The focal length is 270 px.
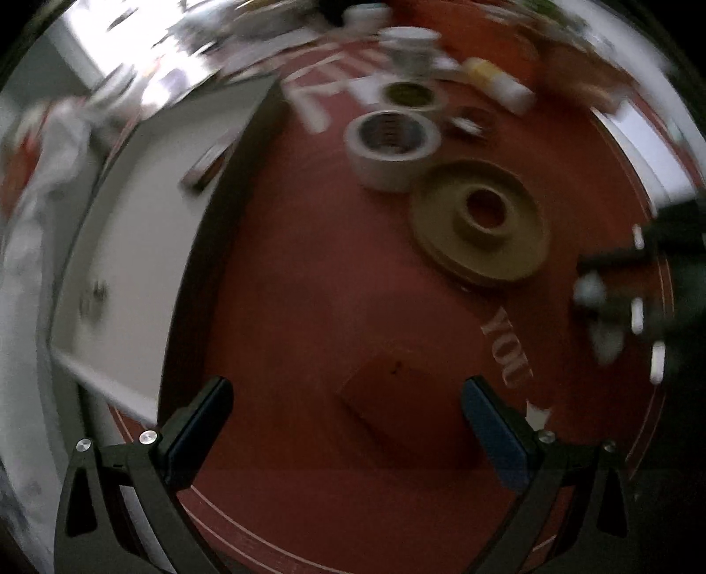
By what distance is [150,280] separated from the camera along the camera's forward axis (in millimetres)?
164

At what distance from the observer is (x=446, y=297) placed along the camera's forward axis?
0.137m

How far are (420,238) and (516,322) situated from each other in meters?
0.071

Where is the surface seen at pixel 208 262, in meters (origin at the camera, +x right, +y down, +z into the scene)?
(-0.085, -0.024, 0.151)

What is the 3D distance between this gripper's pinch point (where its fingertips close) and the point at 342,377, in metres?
0.005

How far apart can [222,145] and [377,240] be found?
157mm

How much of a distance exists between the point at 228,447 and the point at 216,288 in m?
0.097

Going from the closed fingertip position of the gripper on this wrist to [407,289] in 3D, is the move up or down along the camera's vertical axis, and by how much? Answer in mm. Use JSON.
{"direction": "up", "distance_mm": 41}

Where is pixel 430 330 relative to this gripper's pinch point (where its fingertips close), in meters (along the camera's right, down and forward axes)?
(0.044, -0.020, 0.004)

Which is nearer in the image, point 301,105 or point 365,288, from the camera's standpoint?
point 365,288

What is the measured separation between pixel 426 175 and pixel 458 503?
0.187m

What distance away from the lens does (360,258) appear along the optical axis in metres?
0.150

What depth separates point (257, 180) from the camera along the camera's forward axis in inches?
6.94

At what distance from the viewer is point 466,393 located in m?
0.104

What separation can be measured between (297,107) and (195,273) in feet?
0.574

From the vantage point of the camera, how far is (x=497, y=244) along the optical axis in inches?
5.12

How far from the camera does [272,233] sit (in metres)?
0.161

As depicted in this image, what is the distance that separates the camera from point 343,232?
155 mm

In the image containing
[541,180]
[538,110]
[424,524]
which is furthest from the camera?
[538,110]

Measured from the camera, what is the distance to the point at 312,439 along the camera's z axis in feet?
0.418

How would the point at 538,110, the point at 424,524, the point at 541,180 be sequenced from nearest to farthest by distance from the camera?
1. the point at 424,524
2. the point at 541,180
3. the point at 538,110

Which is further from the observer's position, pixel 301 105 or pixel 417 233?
pixel 301 105

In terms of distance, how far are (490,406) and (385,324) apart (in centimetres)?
6.9

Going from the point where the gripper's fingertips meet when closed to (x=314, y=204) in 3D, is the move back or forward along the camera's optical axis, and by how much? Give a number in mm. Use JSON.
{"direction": "forward", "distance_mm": 33}

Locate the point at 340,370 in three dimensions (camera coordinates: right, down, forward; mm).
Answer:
(-3, 35, 135)

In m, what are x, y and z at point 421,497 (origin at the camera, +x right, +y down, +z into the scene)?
(0.039, 0.102, 0.110)

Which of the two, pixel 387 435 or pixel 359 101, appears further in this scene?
pixel 359 101
